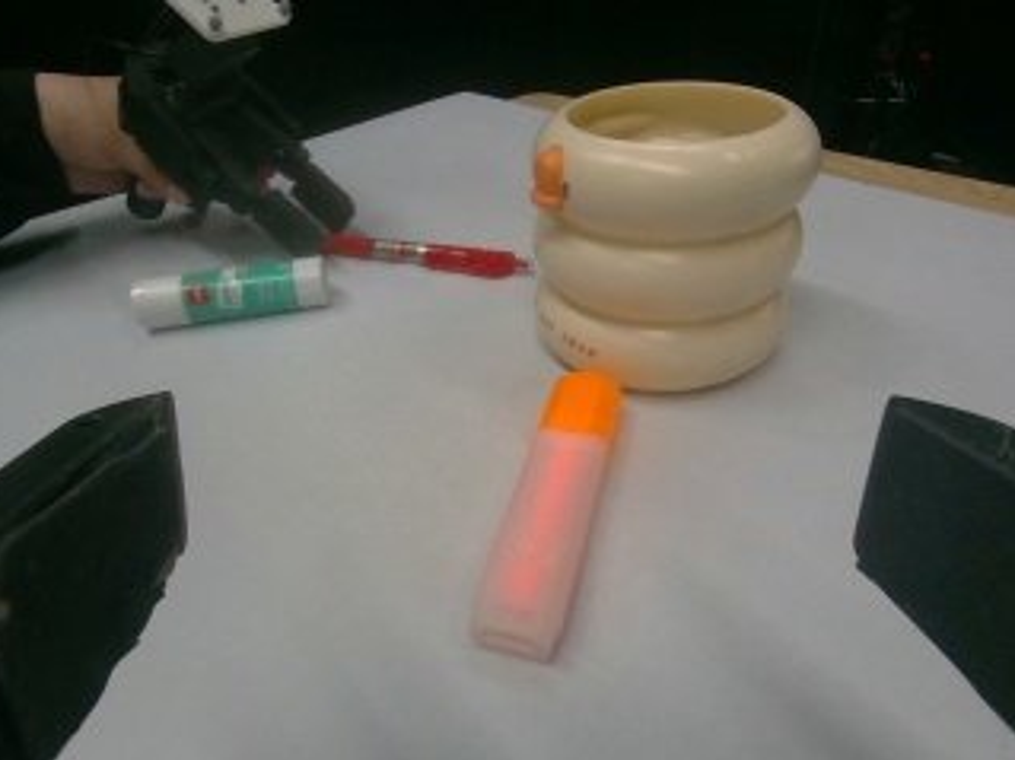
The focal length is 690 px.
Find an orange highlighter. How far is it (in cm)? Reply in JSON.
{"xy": [520, 608], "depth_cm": 18.6}
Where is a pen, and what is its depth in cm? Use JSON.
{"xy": [488, 262], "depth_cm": 36.8}
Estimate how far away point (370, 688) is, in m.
0.187
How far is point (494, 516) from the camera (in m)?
0.233
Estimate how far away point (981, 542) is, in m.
0.072
